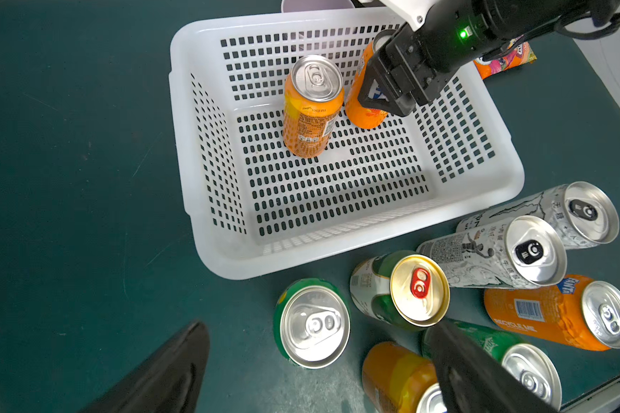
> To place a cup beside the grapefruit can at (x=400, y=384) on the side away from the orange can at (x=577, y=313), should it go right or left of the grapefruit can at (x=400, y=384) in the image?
left
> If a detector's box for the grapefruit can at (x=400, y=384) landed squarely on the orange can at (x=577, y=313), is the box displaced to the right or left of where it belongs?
right
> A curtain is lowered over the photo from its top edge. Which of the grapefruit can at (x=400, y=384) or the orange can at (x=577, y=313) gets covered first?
the orange can
